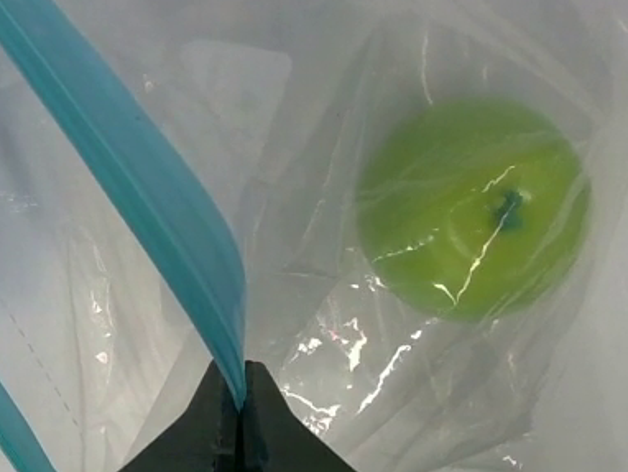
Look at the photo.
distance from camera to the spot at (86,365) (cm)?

29.8

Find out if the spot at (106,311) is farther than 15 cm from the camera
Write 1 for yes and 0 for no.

1

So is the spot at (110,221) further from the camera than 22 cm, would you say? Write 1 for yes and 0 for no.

1

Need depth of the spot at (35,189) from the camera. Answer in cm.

28.2

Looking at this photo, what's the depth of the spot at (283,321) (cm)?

29.4

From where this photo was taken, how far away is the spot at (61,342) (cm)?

29.6

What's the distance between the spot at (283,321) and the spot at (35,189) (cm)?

12.8

